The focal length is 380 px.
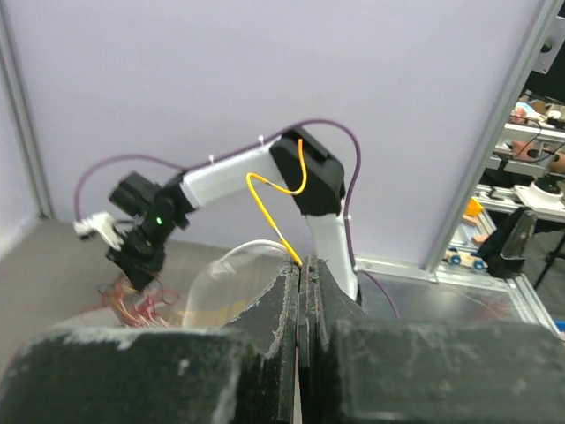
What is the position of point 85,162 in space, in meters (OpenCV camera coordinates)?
(-0.471, -0.118, 0.950)

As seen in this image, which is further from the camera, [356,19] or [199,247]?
[199,247]

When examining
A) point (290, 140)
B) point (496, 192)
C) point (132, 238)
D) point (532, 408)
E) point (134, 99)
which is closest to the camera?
point (532, 408)

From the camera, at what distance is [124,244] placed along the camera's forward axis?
2.388ft

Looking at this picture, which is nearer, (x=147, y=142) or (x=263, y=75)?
(x=263, y=75)

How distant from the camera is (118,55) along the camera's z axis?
804 millimetres

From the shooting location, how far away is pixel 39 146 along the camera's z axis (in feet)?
3.08

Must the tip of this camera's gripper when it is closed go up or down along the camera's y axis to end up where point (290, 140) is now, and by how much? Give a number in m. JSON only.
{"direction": "up", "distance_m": 0.120}

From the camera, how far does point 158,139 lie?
2.945ft

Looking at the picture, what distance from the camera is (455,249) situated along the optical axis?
43.17 inches

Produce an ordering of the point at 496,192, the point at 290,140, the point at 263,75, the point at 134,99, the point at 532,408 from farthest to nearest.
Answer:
the point at 496,192, the point at 134,99, the point at 263,75, the point at 290,140, the point at 532,408

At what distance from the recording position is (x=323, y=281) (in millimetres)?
110

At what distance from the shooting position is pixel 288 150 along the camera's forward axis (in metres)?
0.53

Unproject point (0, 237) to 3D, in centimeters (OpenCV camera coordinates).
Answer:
(-63.5, 5.7, 90.6)

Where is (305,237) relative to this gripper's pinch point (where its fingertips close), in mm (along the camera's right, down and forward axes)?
(53, 48, 860)

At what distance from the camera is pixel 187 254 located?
953 millimetres

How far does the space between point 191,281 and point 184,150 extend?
301mm

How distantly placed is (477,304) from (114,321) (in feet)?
2.75

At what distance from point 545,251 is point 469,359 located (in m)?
2.85

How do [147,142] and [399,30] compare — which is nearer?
[399,30]

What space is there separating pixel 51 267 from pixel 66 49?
0.46 meters

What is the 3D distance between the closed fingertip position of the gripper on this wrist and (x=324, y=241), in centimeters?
46.4

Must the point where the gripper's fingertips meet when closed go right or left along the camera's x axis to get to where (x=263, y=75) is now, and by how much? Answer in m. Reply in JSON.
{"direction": "left", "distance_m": 0.046}

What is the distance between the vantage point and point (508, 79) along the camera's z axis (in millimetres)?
732

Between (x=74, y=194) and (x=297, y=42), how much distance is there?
0.67 meters

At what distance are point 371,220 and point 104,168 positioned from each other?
0.67 metres

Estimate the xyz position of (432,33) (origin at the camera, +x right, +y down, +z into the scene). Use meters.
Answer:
(0.289, -0.346, 0.714)
